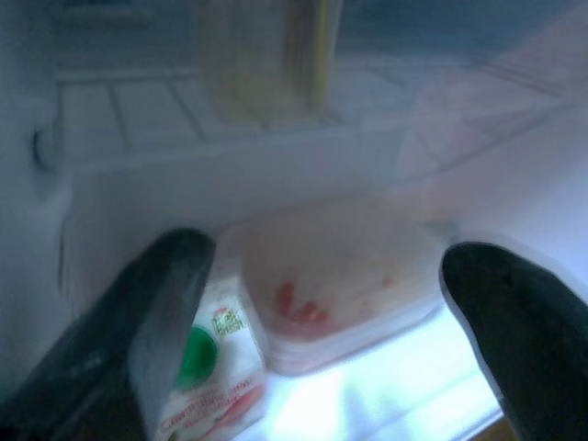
> camera to pixel x=544, y=324 distance pls
About 6.5 centimetres.
> distance camera pixel x=372, y=356
About 28.7 centimetres.
> Can you tell if pixel x=574, y=323 is more than 3.5 centimetres away from the camera? Write 1 for yes and 0 for no.
1
> I'd like to know the distance between pixel x=461, y=291 and pixel x=372, y=356.
About 21.6 centimetres.
> How far off is pixel x=497, y=254 from whoever took this picture?
About 8.4 centimetres.
